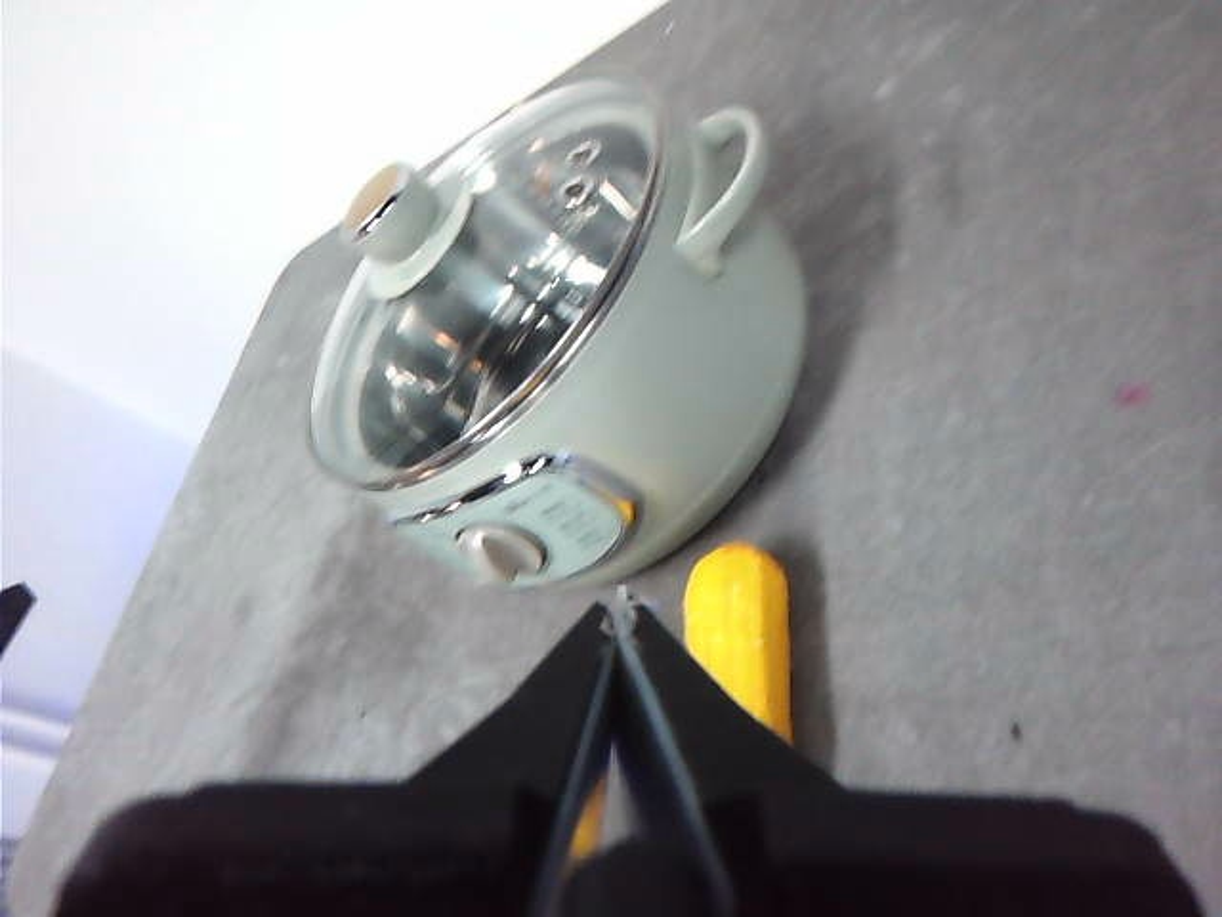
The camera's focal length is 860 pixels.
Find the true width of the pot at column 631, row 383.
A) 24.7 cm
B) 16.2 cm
A
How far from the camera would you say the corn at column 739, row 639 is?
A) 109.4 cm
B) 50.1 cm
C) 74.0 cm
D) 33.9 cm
D
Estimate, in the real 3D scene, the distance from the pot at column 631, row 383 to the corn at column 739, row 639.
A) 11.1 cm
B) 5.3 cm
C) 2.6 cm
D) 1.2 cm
A
